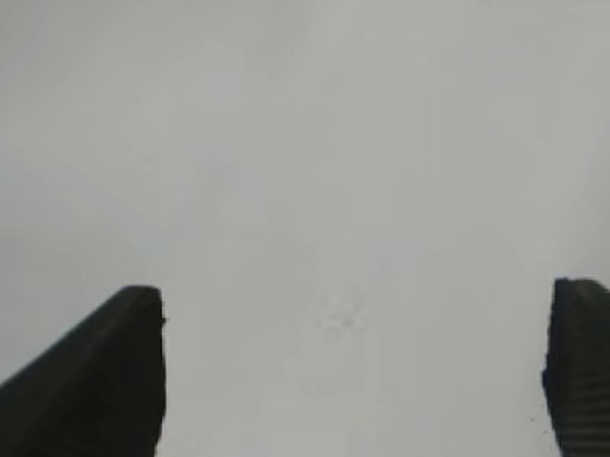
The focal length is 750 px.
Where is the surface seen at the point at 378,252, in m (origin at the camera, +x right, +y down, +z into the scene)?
(0.025, 0.008, 0.256)

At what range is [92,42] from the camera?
27.0 cm

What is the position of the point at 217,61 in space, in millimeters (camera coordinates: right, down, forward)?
(-31, -60, 270)

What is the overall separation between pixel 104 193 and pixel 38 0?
0.247 feet

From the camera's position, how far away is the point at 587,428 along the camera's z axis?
0.340 feet

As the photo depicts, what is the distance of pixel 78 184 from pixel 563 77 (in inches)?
6.97

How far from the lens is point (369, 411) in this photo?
24.6cm

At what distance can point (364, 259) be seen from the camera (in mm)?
256

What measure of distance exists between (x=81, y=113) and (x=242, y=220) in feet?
0.219

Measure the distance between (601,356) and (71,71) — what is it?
0.221m

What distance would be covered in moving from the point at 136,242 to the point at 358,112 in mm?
88

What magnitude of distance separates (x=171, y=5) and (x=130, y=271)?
0.097 meters

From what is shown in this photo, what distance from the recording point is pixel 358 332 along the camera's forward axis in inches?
9.88

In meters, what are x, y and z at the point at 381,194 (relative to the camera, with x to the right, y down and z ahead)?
(0.027, -0.012, 0.261)

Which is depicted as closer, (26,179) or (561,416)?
(561,416)

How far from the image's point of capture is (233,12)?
0.898 ft

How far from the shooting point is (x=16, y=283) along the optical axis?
0.829ft

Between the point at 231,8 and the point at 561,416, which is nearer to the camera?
the point at 561,416

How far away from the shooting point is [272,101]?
0.876 ft

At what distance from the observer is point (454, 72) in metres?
0.271

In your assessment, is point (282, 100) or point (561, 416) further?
point (282, 100)
